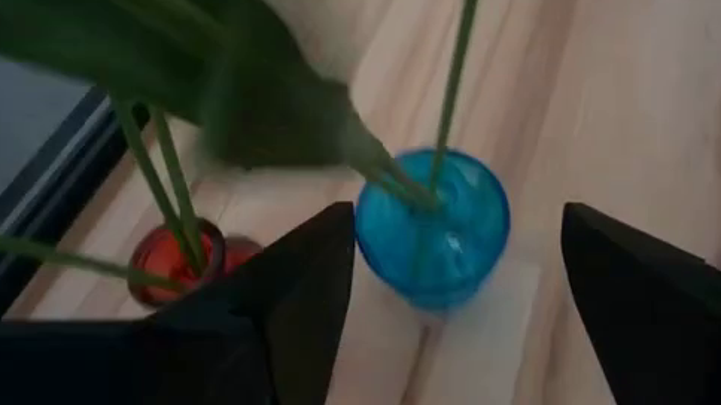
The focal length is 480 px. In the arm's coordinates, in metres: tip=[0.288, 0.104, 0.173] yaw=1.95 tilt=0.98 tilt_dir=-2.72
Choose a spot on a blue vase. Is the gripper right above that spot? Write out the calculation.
Blue vase: pixel (431, 227)
Where the gripper would land: (469, 379)
Error right in the image ≈ -0.013 m
Error up in the image ≈ 0.045 m
Image right, in the arm's axes = (cos(yaw), sin(yaw)) = (cos(1.95), sin(1.95)) = (-0.370, 0.929)
Image up, in the arm's axes = (-sin(yaw), cos(yaw)) = (-0.929, -0.370)
Move = error right · image right + error up · image up = -0.013 · (-0.370, 0.929) + 0.045 · (-0.929, -0.370) = (-0.037, -0.029) m
New position = tip + move = (0.288, 0.104) + (-0.037, -0.029) = (0.251, 0.075) m
Length of the move = √((-0.037)² + (-0.029)²) = 0.047 m
Lined up (within 0.02 m)? 0.047 ≥ 0.02, so no
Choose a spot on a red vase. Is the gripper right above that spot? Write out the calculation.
Red vase: pixel (176, 262)
Where the gripper would land: (469, 379)
Error right in the image ≈ -0.113 m
Error up in the image ≈ 0.026 m
Image right, in the arm's axes = (cos(yaw), sin(yaw)) = (cos(1.95), sin(1.95)) = (-0.370, 0.929)
Image up, in the arm's axes = (-sin(yaw), cos(yaw)) = (-0.929, -0.370)
Move = error right · image right + error up · image up = -0.113 · (-0.370, 0.929) + 0.026 · (-0.929, -0.370) = (0.018, -0.115) m
New position = tip + move = (0.288, 0.104) + (0.018, -0.115) = (0.306, -0.011) m
Length of the move = √(0.018² + (-0.115)²) = 0.116 m
Lined up (within 0.02 m)? 0.116 ≥ 0.02, so no
